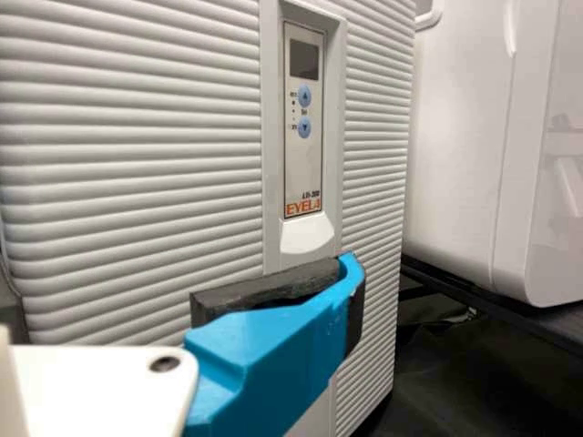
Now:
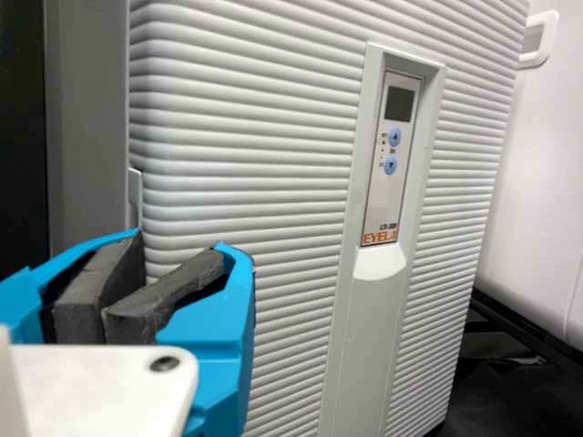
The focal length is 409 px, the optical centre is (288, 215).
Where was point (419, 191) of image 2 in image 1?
[337, 154]
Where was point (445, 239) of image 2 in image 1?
[370, 204]
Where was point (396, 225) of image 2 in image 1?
[319, 192]
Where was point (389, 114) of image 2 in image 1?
[294, 71]
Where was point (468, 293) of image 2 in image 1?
[398, 258]
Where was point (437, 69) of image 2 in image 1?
[338, 22]
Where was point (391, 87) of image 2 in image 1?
[292, 41]
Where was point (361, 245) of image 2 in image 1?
[284, 217]
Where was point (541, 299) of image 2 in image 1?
[466, 251]
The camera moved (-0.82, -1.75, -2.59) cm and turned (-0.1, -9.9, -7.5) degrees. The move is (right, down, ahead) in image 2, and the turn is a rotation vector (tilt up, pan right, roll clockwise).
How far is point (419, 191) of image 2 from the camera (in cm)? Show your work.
Match in image 1: (337, 154)
Lens distortion: small
Corrected for the turn = (337, 154) rotated by (0.1, 9.9, 7.5) degrees = (419, 163)
Parallax in y = 163 - 191 = -28 px
Pixels from centre = 163 - 215 = -52 px
Depth = (focal length * move down - pixels from centre * move ahead) / parallax = (409 * (-1.75) - (-52) * (-2.59)) / (-28) = (-715.75 - 134.68) / (-28) = -850.43 / (-28) = 30.4 cm
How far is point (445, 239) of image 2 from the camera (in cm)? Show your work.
Match in image 1: (370, 204)
Lens distortion: small
Corrected for the turn = (370, 204) rotated by (0.1, 9.9, 7.5) degrees = (448, 219)
Parallax in y = 219 - 239 = -20 px
Pixels from centre = 219 - 215 = 4 px
Depth = (focal length * move down - pixels from centre * move ahead) / parallax = (409 * (-1.75) - 4 * (-2.59)) / (-20) = (-715.75 - (-10.36)) / (-20) = -705.39 / (-20) = 35.3 cm
